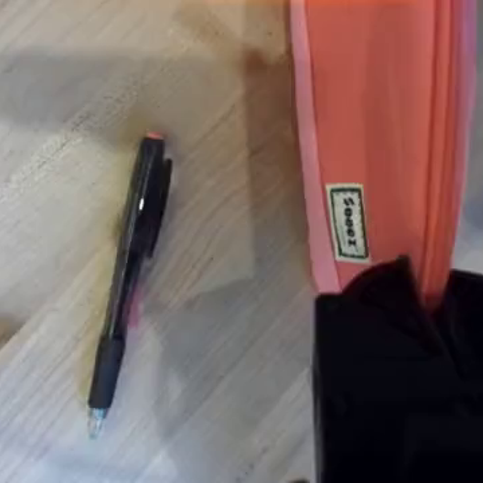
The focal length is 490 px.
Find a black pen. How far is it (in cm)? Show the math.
Position in the image: (129, 281)
Edge pixels: (97, 432), (160, 138)
Apparent span = sqrt((160 - 97)^2 + (432 - 138)^2) = 301 px
Actual span: about 14.3 cm
Depth = focal length * actual span / apparent span = 490 * 14.3 / 301 = 23.3 cm
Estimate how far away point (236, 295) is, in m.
0.253
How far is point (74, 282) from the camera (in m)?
0.225
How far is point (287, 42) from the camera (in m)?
0.244
